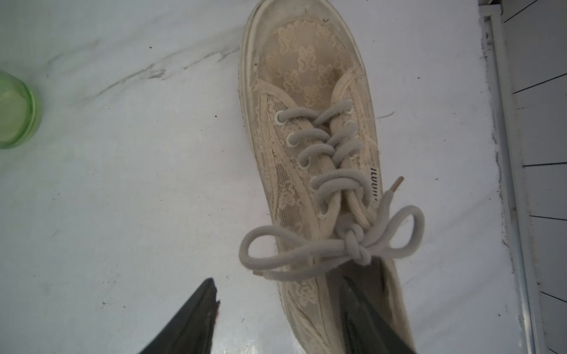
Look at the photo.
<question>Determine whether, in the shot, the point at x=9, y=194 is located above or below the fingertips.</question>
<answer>Above.</answer>
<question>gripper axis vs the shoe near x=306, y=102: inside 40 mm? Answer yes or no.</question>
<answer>No.</answer>
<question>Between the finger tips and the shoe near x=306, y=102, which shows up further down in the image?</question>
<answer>The finger tips.</answer>
